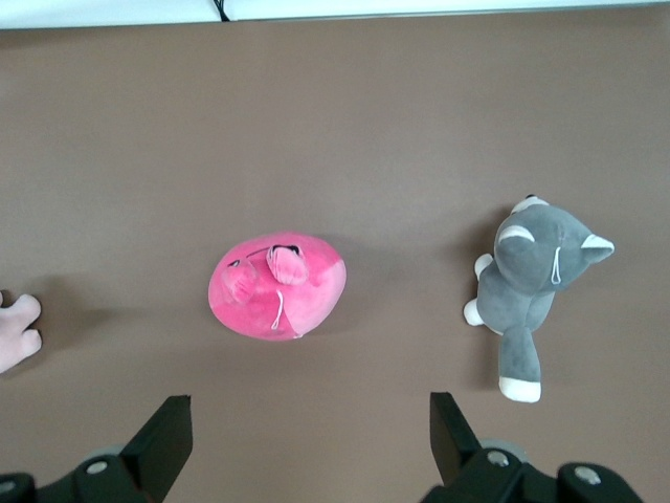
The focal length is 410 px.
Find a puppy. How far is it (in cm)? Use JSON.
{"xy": [16, 328], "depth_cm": 59.5}
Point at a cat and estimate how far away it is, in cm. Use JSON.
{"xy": [534, 284], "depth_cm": 50.7}
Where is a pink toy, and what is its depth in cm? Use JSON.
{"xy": [277, 286], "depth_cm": 48.1}
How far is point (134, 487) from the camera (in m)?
0.09
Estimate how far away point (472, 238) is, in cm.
63.5
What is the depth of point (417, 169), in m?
0.63
